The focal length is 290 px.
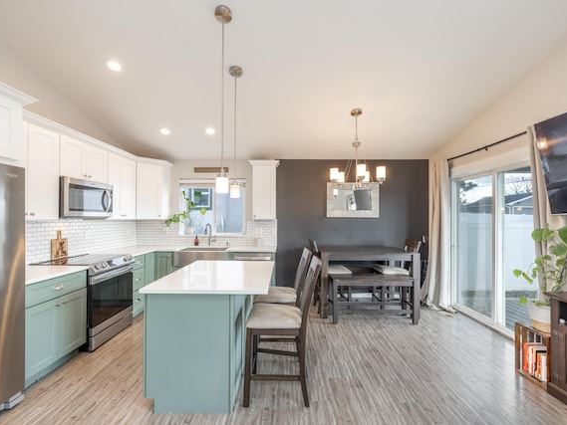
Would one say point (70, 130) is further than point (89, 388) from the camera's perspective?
Yes

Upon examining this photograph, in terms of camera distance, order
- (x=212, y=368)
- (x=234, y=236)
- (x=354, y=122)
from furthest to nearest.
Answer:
(x=234, y=236) > (x=354, y=122) > (x=212, y=368)

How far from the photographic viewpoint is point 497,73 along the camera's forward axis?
3.11 m

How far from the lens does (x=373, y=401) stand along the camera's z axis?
2258 mm

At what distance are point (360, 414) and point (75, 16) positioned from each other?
3.99m

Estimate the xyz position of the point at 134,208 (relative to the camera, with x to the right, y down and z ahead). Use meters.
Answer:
(-2.31, -0.06, 4.49)

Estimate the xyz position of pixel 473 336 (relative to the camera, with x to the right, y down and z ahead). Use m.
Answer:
(2.24, 1.47, 3.52)

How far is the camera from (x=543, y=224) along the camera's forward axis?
2801 mm

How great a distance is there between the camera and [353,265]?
4973 mm

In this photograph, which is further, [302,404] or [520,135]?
[520,135]

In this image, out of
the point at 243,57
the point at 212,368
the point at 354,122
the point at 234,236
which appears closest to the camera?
the point at 212,368

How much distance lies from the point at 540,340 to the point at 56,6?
5.18 m

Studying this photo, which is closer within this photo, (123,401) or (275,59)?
(123,401)

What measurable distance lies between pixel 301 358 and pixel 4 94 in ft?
9.52

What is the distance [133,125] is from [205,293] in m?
3.27

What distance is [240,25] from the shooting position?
2595mm

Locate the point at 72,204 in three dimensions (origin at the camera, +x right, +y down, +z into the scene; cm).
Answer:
(-225, -8, 309)

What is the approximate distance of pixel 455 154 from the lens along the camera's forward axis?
14.3 ft

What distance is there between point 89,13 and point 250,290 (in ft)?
8.99

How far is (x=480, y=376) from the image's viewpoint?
2635mm

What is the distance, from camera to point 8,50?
289 cm

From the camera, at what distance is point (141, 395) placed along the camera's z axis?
7.51 feet

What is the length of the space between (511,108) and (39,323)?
5.11 meters
